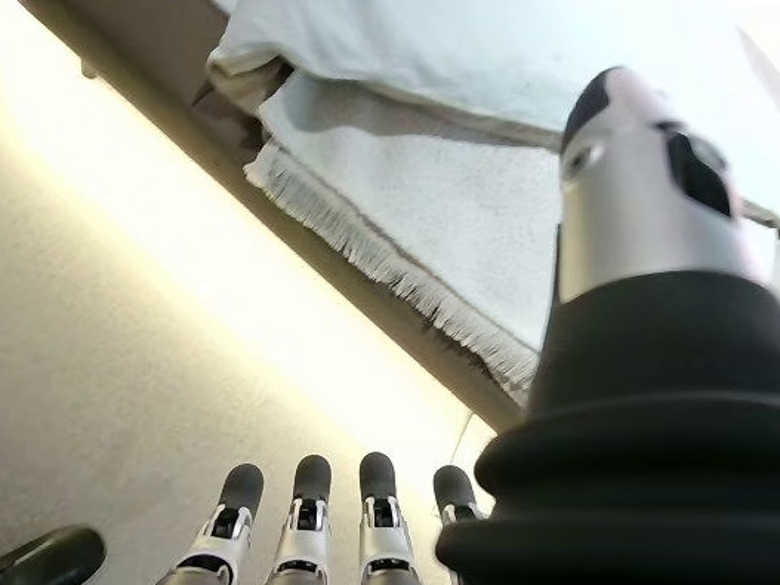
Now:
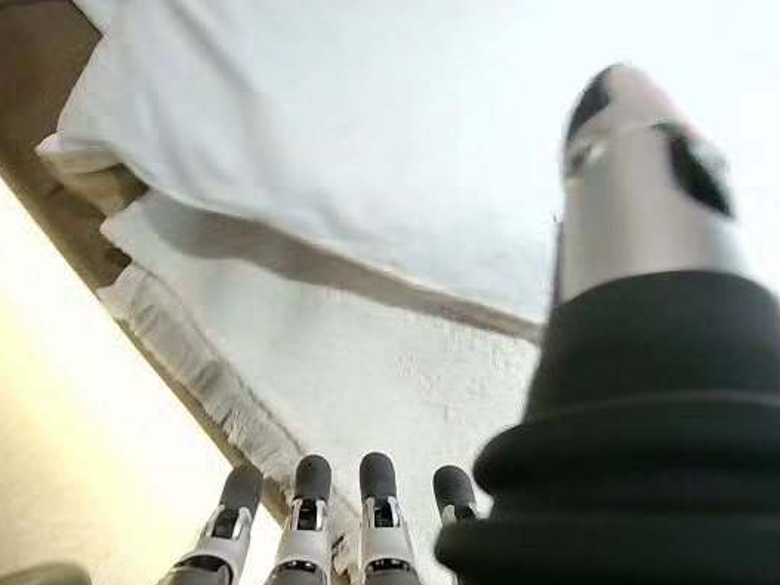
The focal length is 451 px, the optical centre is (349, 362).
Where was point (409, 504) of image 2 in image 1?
[478, 267]
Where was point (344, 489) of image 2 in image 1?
[434, 268]
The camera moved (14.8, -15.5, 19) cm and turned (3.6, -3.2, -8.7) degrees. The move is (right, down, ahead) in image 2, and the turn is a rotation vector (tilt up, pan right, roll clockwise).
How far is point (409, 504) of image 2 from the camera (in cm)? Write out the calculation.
In image 1: (478, 267)
Lens distortion: small
With the camera's turn undone = (478, 267) rotated by (-3.6, 3.2, 8.7) degrees = (515, 317)
Parallax in y = 317 − 504 = -187 px
Pixels from centre = 317 − 362 = -45 px
Depth = (focal length × move down − pixels from centre × move ahead) / parallax = (451 × (-15.5) − (-45) × 19) / (-187) = (-6990.5 − (-855)) / (-187) = -6135.5 / (-187) = 32.8 cm
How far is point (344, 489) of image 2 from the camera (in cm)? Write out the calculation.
In image 1: (434, 268)
Lens distortion: small
With the camera's turn undone = (434, 268) rotated by (-3.6, 3.2, 8.7) degrees = (471, 312)
Parallax in y = 312 − 489 = -177 px
Pixels from centre = 312 − 362 = -50 px
Depth = (focal length × move down − pixels from centre × move ahead) / parallax = (451 × (-15.5) − (-50) × 19) / (-177) = (-6990.5 − (-950)) / (-177) = -6040.5 / (-177) = 34.1 cm
